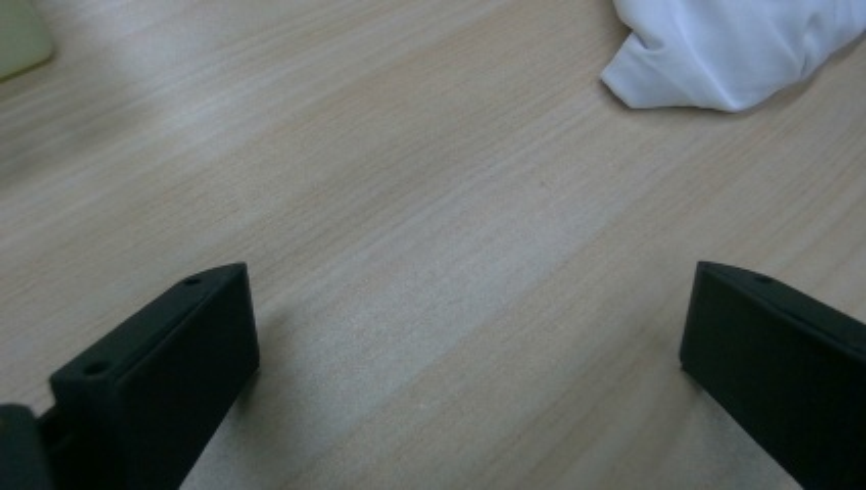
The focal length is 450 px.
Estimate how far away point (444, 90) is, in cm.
13.7
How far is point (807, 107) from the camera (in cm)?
13.5
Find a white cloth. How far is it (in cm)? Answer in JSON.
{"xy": [711, 54], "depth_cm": 13.6}
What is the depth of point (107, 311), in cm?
10.4
